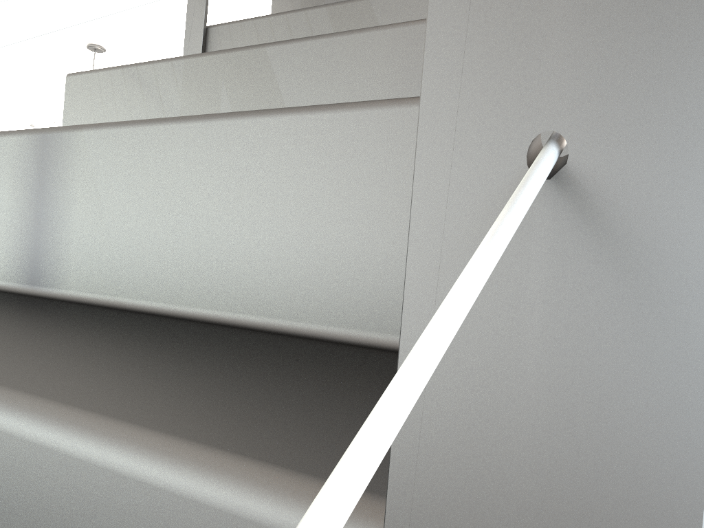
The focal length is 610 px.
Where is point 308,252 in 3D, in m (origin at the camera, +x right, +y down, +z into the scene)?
(-0.03, -0.02, 0.43)

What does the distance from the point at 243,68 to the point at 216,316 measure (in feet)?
1.45

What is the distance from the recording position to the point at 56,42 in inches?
115

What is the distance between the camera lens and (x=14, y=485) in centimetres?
18

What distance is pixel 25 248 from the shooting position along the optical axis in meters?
0.60

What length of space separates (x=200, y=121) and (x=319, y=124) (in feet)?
0.38

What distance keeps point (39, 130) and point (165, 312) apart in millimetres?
254

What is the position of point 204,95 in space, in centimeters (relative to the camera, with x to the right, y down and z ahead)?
(-20, -25, 82)

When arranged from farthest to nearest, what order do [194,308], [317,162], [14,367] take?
1. [194,308]
2. [317,162]
3. [14,367]

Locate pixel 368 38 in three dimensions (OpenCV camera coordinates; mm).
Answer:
(19, -276, 696)

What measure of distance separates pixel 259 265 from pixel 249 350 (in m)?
0.13

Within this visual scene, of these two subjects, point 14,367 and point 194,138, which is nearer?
point 14,367

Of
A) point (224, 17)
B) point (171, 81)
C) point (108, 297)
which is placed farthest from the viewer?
point (224, 17)

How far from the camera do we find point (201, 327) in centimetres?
43

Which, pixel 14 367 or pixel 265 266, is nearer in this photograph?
pixel 14 367

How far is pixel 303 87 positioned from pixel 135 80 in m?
0.31

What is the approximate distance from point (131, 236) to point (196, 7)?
0.81 metres

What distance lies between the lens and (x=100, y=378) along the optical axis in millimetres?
228

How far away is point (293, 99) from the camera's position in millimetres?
748

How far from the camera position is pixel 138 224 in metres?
0.52

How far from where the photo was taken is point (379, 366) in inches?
12.4

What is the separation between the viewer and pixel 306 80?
2.42 ft

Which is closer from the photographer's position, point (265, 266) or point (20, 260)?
point (265, 266)
